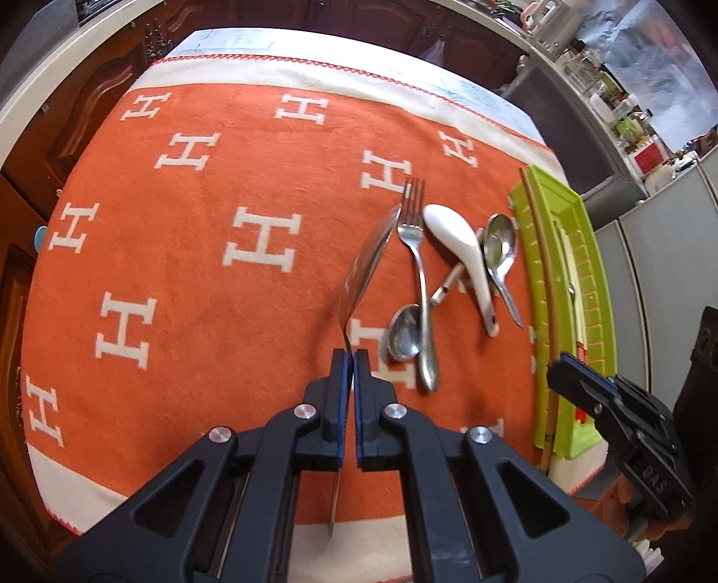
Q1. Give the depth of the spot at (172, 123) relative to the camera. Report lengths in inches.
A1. It's about 7.3 inches away.

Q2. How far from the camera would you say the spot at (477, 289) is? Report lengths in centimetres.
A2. The camera is 19.9 centimetres from the spot at (477, 289).

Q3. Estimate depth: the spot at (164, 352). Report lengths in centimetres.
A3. Its depth is about 13.7 centimetres.

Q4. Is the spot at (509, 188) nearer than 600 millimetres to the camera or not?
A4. yes

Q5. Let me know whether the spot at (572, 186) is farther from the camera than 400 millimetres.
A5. yes

